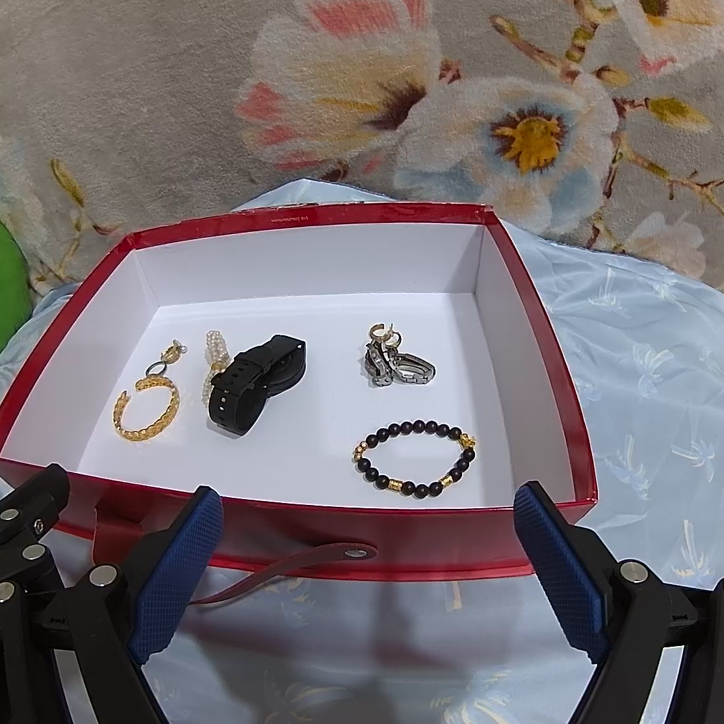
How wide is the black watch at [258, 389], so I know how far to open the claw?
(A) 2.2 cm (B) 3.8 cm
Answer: B
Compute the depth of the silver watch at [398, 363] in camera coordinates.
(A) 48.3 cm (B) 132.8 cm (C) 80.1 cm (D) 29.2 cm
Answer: D
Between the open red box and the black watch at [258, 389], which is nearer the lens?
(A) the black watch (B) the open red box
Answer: B
